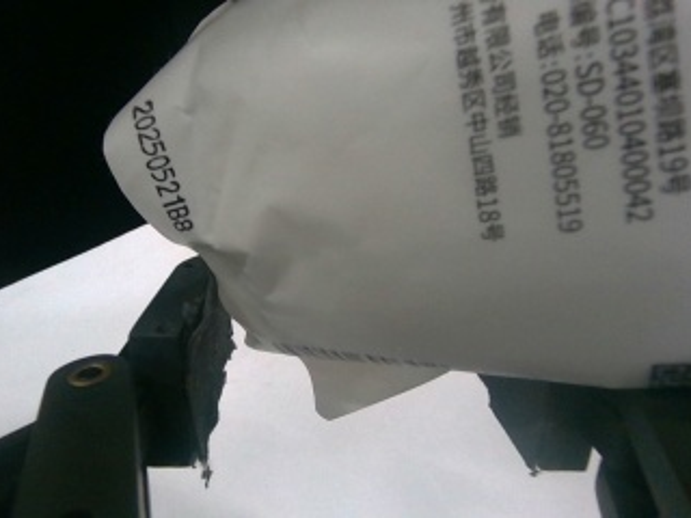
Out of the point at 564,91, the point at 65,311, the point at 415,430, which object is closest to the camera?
the point at 564,91

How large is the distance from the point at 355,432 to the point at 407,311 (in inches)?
5.98

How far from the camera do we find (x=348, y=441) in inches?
7.79

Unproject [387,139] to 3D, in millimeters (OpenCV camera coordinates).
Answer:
(5, -15, 58)

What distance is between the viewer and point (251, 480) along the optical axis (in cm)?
18.2

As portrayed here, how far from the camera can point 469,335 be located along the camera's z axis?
0.212ft

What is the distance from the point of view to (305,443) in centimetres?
19.7

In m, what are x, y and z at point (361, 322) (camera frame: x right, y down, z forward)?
(0.002, 0.009, 0.069)

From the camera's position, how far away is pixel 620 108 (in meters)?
0.051

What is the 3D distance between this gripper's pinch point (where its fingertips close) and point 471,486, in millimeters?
111

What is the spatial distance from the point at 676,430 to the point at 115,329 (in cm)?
28.9

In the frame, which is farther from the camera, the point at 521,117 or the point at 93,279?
the point at 93,279

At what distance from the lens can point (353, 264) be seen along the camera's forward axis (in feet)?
0.214

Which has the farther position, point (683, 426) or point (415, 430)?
point (415, 430)

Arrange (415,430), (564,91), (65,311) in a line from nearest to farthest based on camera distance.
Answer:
(564,91) < (415,430) < (65,311)

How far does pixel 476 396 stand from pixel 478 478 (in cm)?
4.3

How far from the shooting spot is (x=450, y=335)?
66mm

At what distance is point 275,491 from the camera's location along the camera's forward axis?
0.178m

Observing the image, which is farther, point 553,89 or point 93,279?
point 93,279

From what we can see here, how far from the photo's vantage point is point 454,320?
0.210ft

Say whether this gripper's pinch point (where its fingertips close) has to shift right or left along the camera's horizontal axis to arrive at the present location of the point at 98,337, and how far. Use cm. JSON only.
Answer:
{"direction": "left", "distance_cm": 15.0}

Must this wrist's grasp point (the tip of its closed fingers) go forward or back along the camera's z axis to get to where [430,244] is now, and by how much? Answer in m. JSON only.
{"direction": "back", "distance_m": 0.052}

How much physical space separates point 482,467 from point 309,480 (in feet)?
0.218

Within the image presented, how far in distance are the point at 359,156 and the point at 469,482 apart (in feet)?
0.520

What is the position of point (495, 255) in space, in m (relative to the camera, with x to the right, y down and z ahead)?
(0.018, 0.000, 0.059)

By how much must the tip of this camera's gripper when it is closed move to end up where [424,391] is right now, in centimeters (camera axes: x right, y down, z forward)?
(3.7, 5.5, 10.9)

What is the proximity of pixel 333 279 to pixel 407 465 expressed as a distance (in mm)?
144
